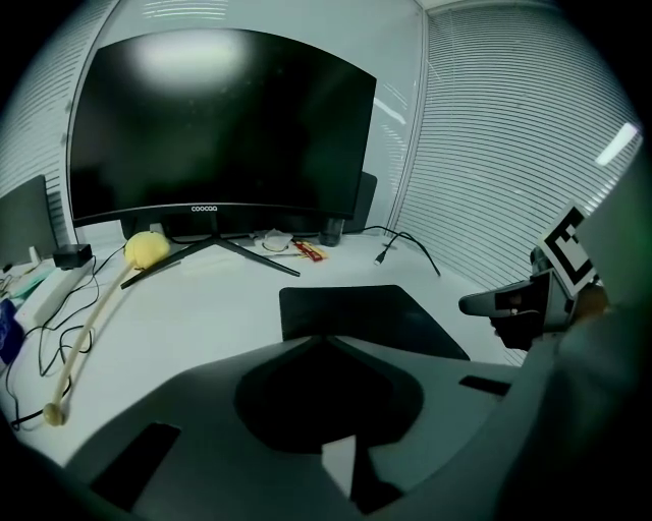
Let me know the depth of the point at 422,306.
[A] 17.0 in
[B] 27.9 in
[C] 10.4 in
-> C
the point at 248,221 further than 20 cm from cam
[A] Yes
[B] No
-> A
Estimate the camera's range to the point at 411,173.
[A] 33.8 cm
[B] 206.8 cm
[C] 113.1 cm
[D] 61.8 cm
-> D
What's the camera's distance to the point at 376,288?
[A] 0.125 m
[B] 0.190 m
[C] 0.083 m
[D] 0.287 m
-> D
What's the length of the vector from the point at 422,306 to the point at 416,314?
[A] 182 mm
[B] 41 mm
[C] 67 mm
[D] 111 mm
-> B
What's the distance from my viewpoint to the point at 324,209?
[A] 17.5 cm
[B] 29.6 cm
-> B
